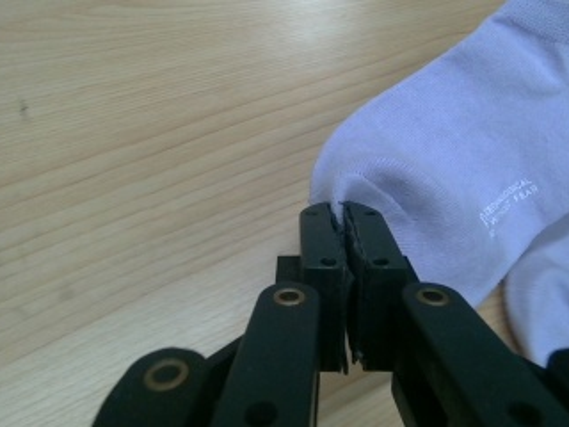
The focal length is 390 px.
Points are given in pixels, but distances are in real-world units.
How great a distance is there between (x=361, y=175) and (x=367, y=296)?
0.045 m

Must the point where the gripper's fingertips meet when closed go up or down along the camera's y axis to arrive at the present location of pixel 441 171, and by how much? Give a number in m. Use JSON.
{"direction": "up", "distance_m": 0.022}

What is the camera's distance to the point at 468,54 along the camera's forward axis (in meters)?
0.147

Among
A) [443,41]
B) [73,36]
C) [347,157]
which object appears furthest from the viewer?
[443,41]

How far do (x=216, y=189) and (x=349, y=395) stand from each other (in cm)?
10.4

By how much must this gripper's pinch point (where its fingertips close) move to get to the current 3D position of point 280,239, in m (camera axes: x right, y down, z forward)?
(-0.015, 0.004, 0.058)

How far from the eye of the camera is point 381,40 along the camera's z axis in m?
0.238

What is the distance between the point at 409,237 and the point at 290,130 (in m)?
0.099

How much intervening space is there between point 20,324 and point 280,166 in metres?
0.124

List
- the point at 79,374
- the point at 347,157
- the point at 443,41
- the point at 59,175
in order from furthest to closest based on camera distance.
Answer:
the point at 443,41
the point at 59,175
the point at 79,374
the point at 347,157

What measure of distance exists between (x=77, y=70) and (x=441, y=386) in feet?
0.742

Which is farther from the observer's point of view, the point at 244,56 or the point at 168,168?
the point at 244,56

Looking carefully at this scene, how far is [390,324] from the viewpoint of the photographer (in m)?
0.078

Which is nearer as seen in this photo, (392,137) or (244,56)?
(392,137)

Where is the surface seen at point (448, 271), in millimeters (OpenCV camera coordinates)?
(56, 20, 129)

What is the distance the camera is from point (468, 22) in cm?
25.4

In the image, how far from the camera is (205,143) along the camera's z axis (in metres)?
0.192

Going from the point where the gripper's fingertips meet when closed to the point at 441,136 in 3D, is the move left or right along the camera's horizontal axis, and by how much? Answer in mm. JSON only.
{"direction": "right", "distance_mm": 45}

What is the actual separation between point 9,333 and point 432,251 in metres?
0.156

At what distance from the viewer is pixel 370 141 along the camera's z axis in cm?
12.8

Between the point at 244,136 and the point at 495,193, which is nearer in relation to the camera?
the point at 495,193

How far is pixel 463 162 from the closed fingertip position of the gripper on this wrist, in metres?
0.064

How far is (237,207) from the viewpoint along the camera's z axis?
0.177 m

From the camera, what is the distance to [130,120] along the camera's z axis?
195mm

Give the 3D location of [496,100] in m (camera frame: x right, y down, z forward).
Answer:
(0.085, -0.045, 0.150)

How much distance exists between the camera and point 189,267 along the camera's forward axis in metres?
0.163

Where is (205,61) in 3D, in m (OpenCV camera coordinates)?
(-0.044, -0.086, 0.218)
